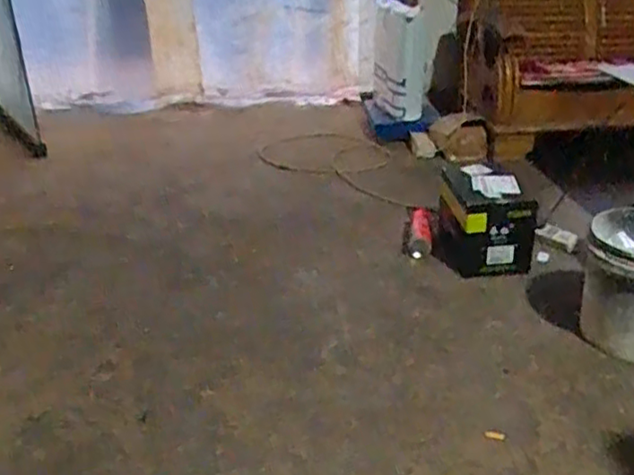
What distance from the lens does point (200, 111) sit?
2.876m

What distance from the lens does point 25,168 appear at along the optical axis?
6.833 ft

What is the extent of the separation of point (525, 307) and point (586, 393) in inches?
11.69

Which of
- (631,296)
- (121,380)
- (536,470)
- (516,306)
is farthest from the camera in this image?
(516,306)

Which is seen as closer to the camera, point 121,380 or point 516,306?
point 121,380

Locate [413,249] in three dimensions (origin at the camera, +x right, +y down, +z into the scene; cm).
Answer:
(26.4, 3.3, 178.3)

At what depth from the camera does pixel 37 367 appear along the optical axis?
1.437 meters

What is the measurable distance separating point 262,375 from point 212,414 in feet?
0.501

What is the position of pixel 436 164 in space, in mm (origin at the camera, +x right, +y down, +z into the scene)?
(471, -288, 2576)

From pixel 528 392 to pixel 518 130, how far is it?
4.485 ft

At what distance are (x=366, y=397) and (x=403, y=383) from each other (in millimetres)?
94

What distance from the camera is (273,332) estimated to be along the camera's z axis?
153.6cm

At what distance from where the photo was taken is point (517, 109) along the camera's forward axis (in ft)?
7.843

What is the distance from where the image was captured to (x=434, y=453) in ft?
3.854

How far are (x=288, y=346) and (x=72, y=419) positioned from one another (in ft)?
1.543

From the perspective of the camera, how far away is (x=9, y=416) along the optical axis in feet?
4.206

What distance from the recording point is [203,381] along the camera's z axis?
1.379m

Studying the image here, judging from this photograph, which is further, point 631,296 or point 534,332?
point 534,332

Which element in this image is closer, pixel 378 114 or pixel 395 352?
pixel 395 352

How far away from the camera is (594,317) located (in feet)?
4.455

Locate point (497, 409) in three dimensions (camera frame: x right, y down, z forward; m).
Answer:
(0.351, 0.334, 1.265)

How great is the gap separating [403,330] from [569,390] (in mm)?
397

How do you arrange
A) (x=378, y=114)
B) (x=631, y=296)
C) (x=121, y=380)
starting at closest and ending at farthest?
(x=631, y=296) → (x=121, y=380) → (x=378, y=114)
